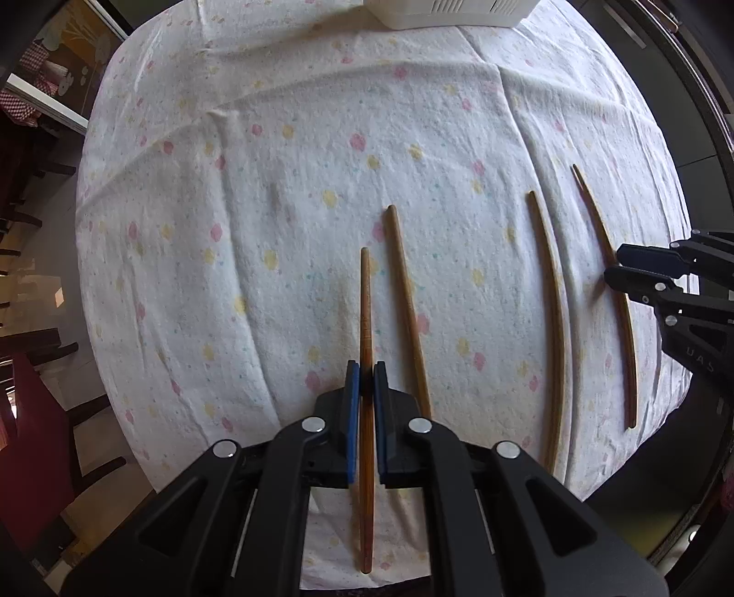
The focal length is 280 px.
The distance from the camera to the flowered white cloth at (275, 183) comes out to 13.1 centimeters.
The direct distance between the flowered white cloth at (275, 183) and pixel (380, 195) works out to 5.5 centimeters.
Pixel (607, 284) sits 14.2 centimeters from the camera.
Along the camera's viewing axis, pixel (289, 221) is 13.2 centimeters out.
From where the picture was taken, pixel (380, 195) is about 13.4 centimeters away.
The real-world distance between pixel (215, 127) and pixel (515, 253) is approximately 18.7 centimeters.
From the lens, pixel (215, 127) is about 12.7 centimeters away.
Looking through the camera, pixel (487, 334) is about 14.0 centimeters away.
